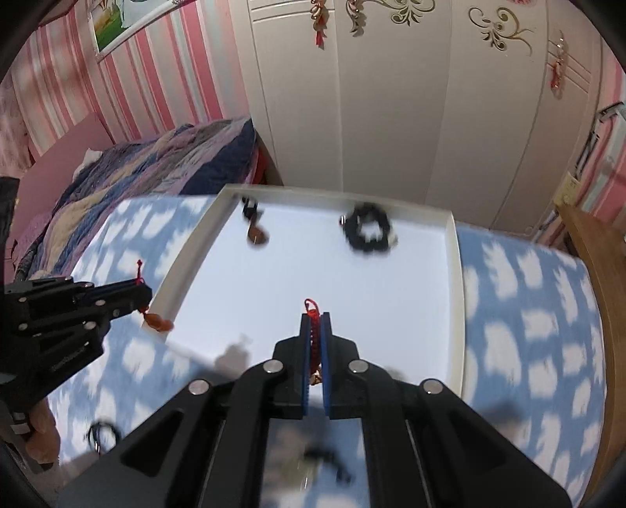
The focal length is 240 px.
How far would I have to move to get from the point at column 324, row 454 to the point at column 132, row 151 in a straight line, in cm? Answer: I'd say 208.2 cm.
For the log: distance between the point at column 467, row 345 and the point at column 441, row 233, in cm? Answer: About 15.5 cm.
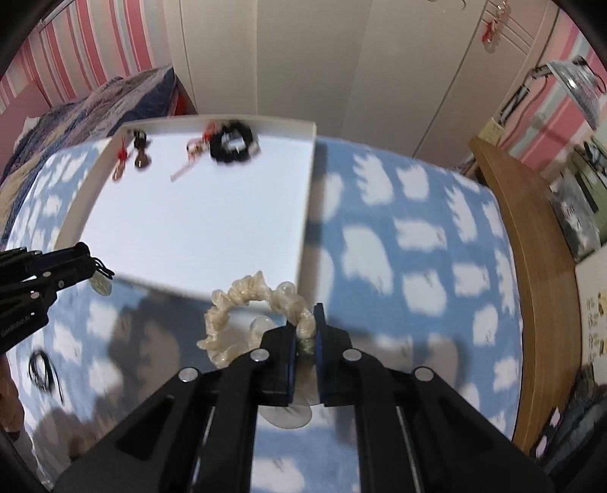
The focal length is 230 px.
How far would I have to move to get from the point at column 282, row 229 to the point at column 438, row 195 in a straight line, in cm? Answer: I'd say 23.0 cm.
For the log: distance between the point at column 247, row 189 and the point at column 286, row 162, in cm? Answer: About 6.6 cm.
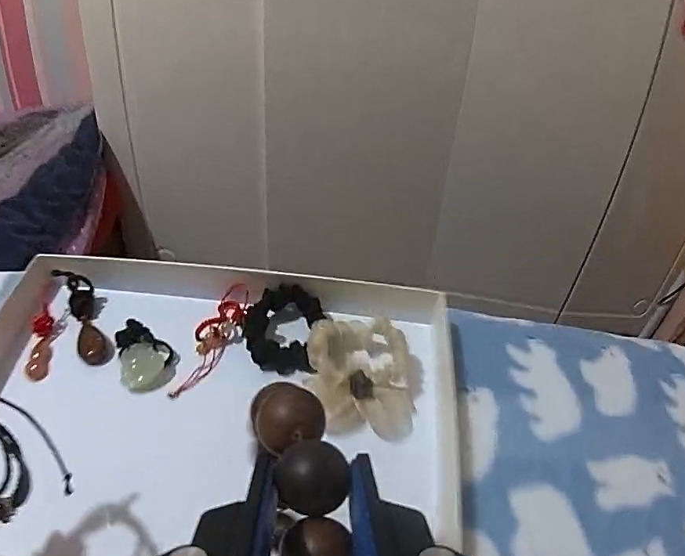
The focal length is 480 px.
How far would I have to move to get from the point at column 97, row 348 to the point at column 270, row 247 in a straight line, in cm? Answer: I'd say 90.1 cm.
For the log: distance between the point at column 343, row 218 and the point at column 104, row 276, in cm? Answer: About 81.6 cm.
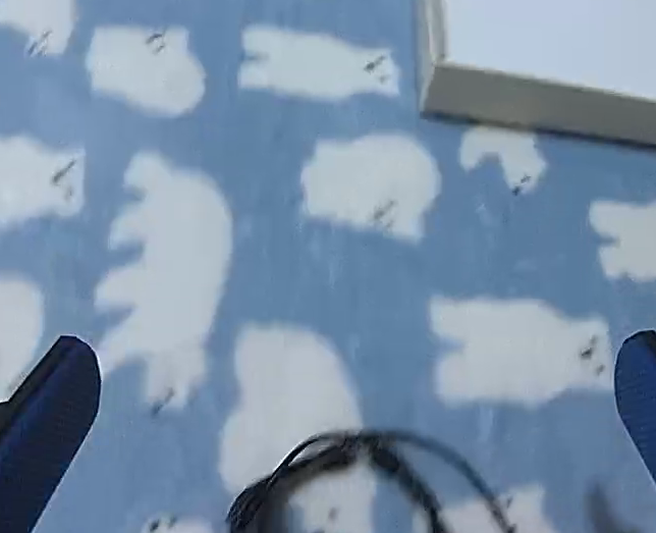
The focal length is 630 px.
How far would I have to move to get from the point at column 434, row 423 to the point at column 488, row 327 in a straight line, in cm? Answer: I'd say 4.5 cm.
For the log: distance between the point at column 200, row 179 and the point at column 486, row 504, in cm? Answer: About 16.9 cm.
